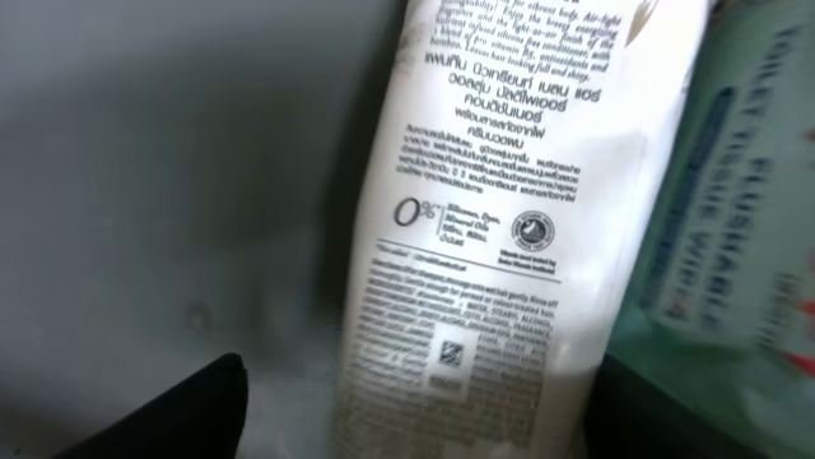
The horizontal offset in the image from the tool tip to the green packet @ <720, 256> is 60 mm right.
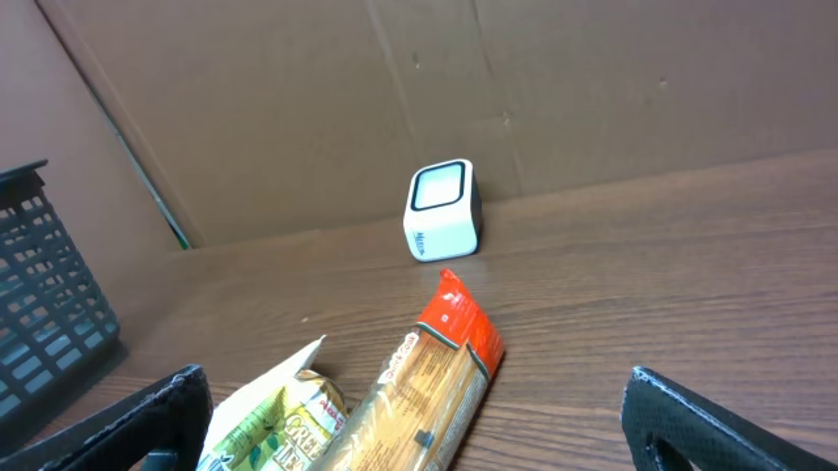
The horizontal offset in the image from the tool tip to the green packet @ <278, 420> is 103 mm left.
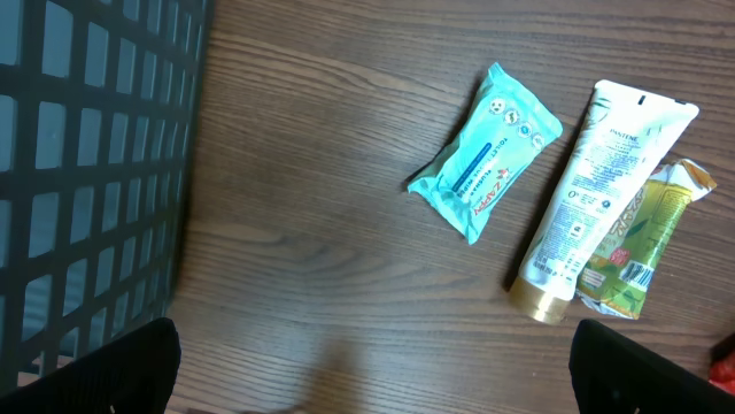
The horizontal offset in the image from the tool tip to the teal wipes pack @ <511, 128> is 117 mm right.
